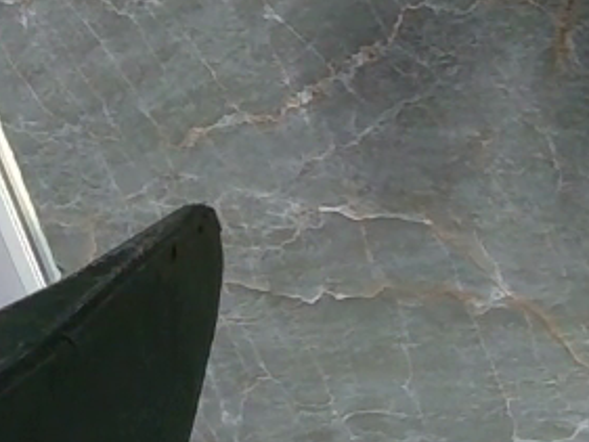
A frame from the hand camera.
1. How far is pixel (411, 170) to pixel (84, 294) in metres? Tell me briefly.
About 0.078 m apart.
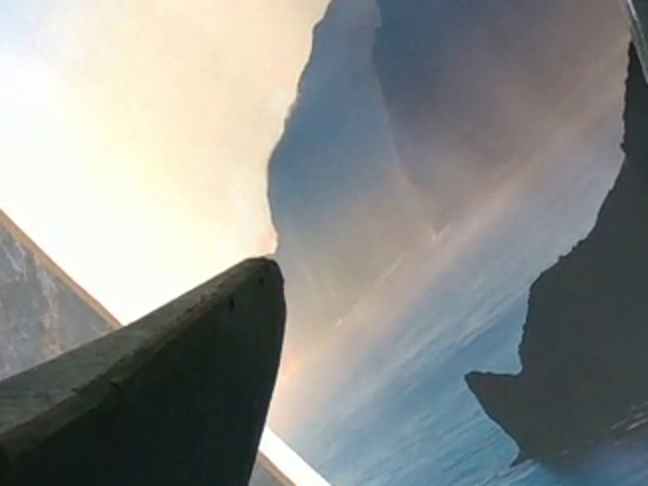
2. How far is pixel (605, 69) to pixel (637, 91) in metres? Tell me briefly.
About 0.007 m apart.
